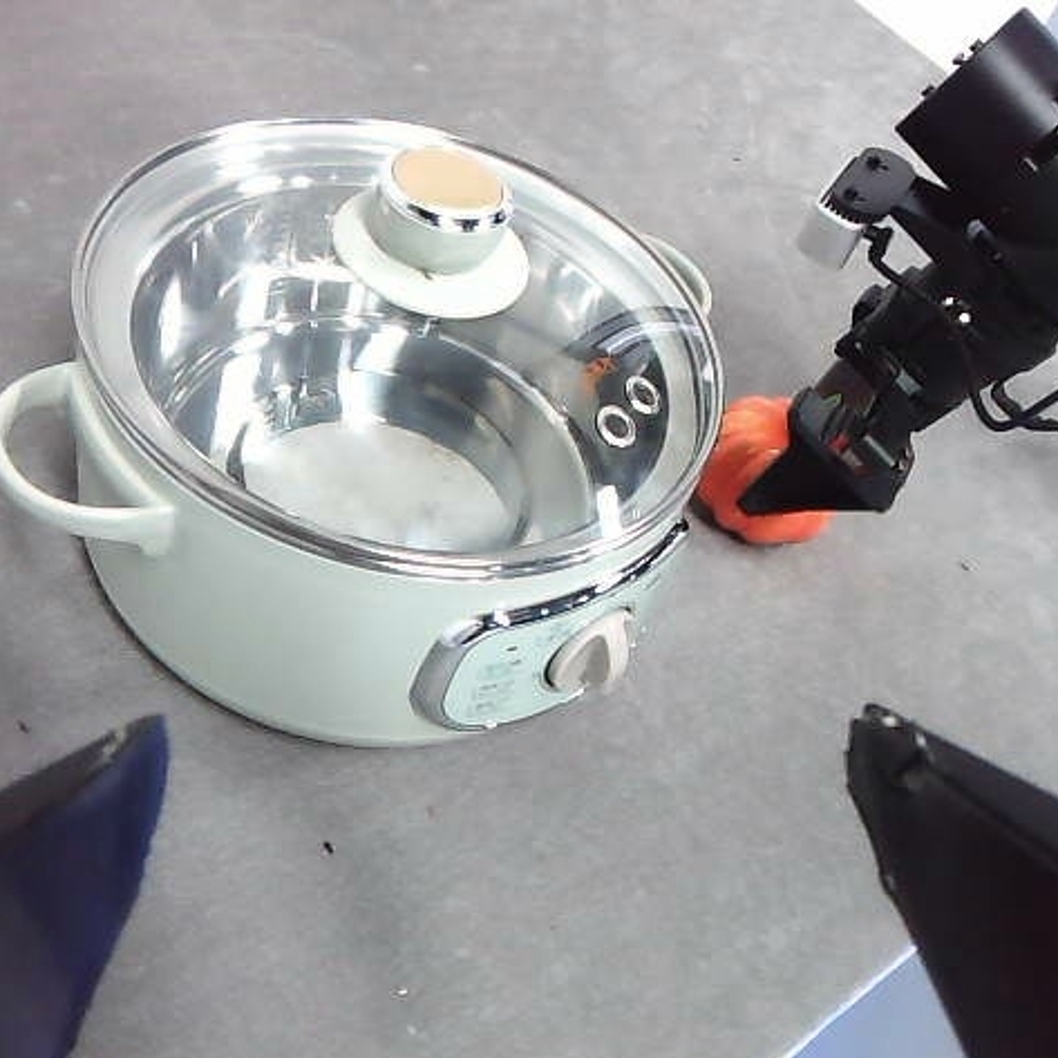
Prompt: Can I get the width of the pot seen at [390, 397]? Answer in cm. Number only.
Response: 23.6

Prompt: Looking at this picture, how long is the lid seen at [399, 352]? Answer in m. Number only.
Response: 0.241

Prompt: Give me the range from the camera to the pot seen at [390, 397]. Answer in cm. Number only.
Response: 51.0

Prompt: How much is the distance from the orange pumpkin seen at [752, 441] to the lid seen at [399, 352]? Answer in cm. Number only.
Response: 18.3

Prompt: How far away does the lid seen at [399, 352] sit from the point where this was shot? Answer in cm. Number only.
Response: 49.6

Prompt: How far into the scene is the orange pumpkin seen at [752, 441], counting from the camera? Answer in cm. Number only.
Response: 51.5

